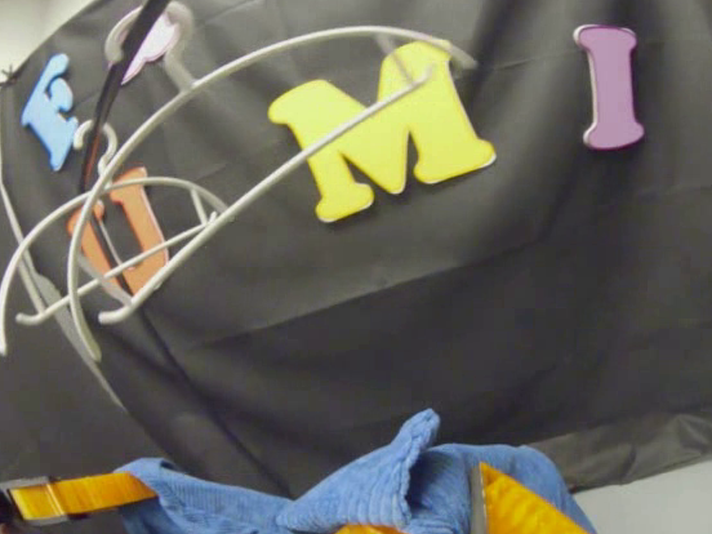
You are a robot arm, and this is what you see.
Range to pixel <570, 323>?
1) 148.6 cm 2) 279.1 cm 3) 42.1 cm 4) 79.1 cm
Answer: 4
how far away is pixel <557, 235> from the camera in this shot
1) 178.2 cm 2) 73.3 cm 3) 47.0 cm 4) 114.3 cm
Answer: 2
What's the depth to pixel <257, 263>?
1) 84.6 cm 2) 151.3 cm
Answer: 1
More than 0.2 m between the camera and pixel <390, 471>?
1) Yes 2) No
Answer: 2
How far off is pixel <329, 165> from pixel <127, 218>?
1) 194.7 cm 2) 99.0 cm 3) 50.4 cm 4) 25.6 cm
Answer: 3
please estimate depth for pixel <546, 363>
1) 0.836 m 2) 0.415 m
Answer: 1
